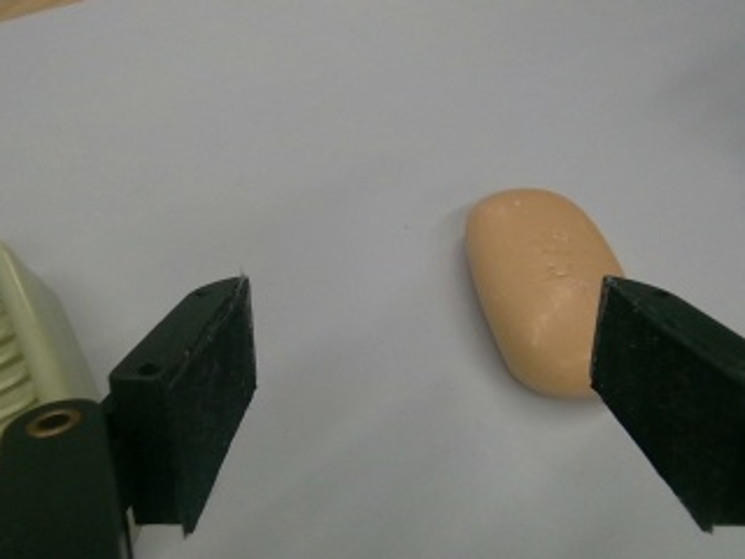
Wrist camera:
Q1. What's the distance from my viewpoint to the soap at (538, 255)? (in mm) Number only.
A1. 187

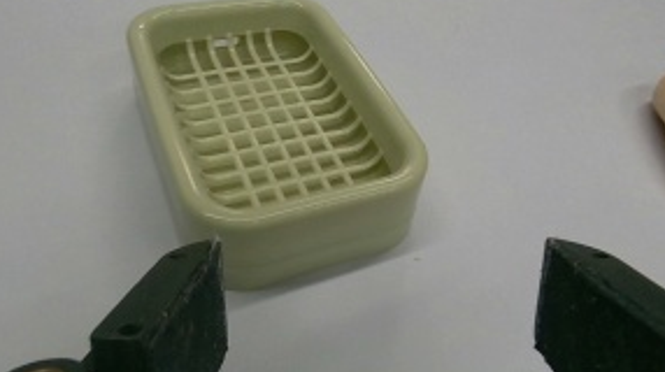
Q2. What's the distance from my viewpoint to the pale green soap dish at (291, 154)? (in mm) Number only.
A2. 192

